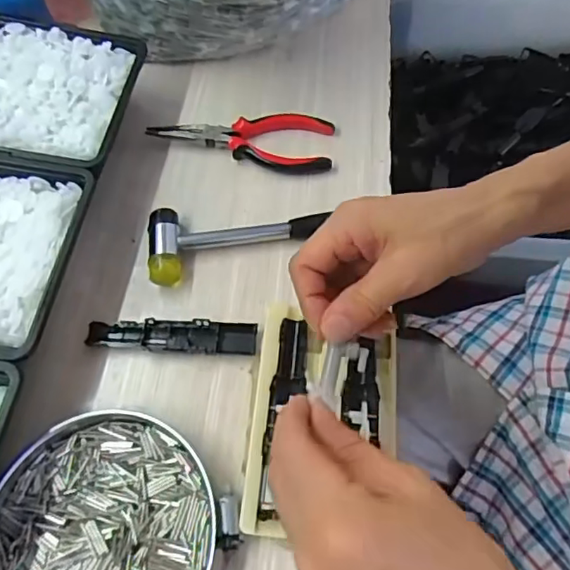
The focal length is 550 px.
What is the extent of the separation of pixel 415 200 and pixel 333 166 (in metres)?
0.167

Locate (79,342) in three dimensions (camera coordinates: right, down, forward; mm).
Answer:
(-151, 39, 421)

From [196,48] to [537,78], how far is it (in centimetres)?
45.8

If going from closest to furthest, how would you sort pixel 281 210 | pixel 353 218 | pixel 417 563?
1. pixel 417 563
2. pixel 353 218
3. pixel 281 210

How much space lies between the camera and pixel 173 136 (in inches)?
18.61

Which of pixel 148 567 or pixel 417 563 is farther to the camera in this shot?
pixel 148 567

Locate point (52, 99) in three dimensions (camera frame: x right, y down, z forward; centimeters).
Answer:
(-19.1, -15.3, 43.8)

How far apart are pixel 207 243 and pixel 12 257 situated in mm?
135

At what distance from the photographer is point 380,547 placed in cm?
22.8

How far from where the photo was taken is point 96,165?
1.356ft

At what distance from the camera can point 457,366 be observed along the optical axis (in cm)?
47.0

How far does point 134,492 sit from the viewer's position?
14.27 inches

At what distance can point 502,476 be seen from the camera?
0.462 m

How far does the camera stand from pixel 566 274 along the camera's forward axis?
46.1 cm

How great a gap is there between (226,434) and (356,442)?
128mm

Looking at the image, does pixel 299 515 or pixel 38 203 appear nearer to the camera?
pixel 299 515

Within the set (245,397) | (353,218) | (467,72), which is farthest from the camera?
(467,72)

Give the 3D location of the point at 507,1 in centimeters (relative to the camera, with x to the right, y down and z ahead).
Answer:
(28.7, -36.4, 64.9)

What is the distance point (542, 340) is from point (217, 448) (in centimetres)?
26.8

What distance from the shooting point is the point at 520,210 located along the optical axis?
306mm

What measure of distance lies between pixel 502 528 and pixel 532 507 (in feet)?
0.109

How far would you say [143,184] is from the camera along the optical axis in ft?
1.567

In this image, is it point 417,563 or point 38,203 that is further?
point 38,203
